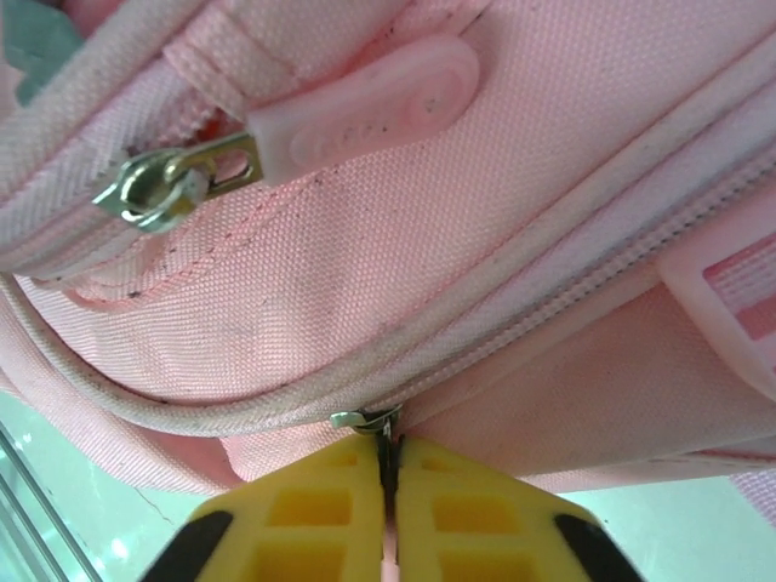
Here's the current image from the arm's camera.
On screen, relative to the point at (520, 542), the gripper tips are higher.
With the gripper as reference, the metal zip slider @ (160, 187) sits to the left.
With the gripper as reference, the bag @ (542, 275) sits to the right.
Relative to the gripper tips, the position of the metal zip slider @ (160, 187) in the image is higher.
